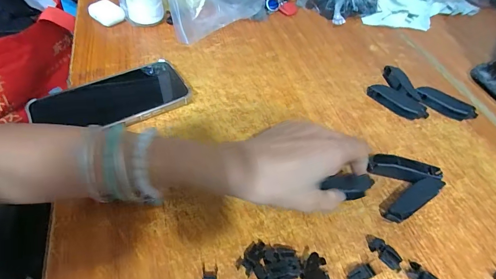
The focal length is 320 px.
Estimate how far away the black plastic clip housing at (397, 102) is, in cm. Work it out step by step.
Edges: (368, 87), (425, 118)
Actual size ~ 8.0 cm
Size in pixels = sqrt((425 - 368)**2 + (118 - 87)**2) = 65 px
Distance from the camera = focal length * actual size / size in pixels = 320 * 8.0 / 65 = 39.4 cm
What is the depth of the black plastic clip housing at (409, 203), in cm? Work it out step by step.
Edges: (386, 219), (437, 179)
Actual size ~ 6.3 cm
Size in pixels = sqrt((437 - 386)**2 + (219 - 179)**2) = 65 px
Distance from the camera = focal length * actual size / size in pixels = 320 * 6.3 / 65 = 31.0 cm
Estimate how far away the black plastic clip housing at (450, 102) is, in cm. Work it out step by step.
Edges: (415, 89), (476, 117)
Actual size ~ 8.3 cm
Size in pixels = sqrt((476 - 415)**2 + (117 - 89)**2) = 67 px
Distance from the camera = focal length * actual size / size in pixels = 320 * 8.3 / 67 = 39.6 cm
